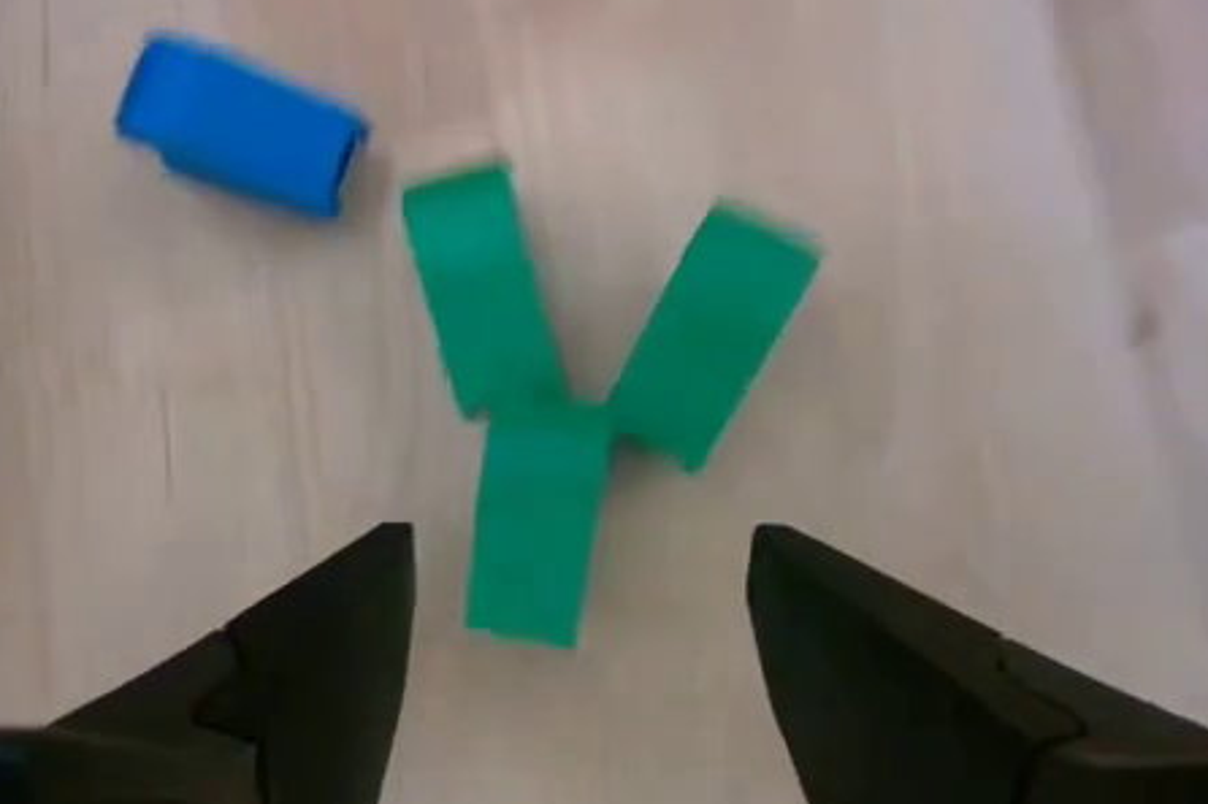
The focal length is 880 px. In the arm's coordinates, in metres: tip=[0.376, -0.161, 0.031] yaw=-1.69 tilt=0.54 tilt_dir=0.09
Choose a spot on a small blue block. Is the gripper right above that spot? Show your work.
Small blue block: at (247, 131)
Going straight down, the gripper lands at: (584, 563)
Offset right in the image ~ -0.054 m
Offset up in the image ~ 0.070 m
Image right, in the arm's axes = (cos(yaw), sin(yaw)) = (cos(-1.69), sin(-1.69)) = (-0.119, -0.993)
Image up, in the arm's axes = (-sin(yaw), cos(yaw)) = (0.993, -0.119)
Move = offset right * image right + offset up * image up = -0.054 * (-0.119, -0.993) + 0.070 * (0.993, -0.119) = (0.076, 0.045) m
Target = tip + move = (0.376, -0.161) + (0.076, 0.045) = (0.452, -0.116) m
Distance to move = sqrt(0.076**2 + 0.045**2) = 0.088 m
Lined up (within 0.02 m)? 0.088 >= 0.02, so no
